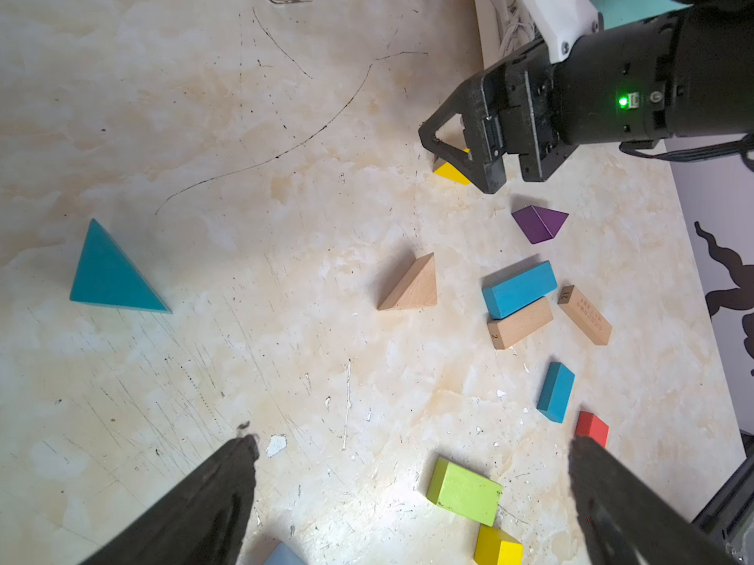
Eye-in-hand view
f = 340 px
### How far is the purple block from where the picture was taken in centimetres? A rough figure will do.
That's 35 cm.

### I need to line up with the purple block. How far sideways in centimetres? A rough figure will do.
Roughly 14 cm right.

